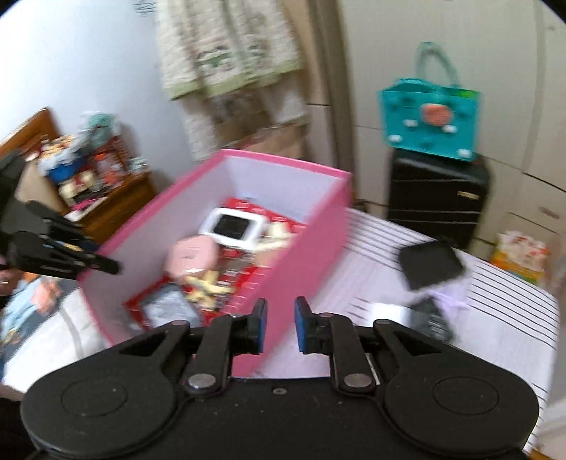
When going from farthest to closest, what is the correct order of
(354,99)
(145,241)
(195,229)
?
(354,99) > (195,229) > (145,241)

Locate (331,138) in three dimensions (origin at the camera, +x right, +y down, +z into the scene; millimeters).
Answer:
(259, -532, 1209)

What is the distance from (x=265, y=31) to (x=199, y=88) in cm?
38.5

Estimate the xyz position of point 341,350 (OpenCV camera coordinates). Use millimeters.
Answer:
(18, 30, 72)

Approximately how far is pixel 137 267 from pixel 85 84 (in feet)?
4.344

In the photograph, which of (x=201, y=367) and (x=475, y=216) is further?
(x=475, y=216)

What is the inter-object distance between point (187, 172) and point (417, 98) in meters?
1.451

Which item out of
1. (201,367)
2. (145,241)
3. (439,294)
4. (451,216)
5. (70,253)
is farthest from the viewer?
(451,216)

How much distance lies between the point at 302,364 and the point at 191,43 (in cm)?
101.8

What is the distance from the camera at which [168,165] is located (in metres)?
1.511

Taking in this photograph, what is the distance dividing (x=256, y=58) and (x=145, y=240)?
3.049 feet

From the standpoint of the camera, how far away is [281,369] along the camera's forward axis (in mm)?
256

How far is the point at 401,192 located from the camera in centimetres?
78.9

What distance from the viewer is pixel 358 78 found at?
0.811m

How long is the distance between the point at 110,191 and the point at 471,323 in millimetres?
1310

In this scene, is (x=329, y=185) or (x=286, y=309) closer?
(x=286, y=309)

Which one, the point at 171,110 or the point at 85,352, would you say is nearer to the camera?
the point at 85,352

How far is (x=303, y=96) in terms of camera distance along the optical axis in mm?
1135

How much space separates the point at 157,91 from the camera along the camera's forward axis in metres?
1.215

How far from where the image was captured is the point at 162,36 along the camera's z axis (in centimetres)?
64.2

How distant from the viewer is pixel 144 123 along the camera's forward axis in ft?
4.142

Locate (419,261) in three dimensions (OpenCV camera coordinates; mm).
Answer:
(177, 19, 300)

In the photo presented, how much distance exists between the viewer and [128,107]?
1142 millimetres
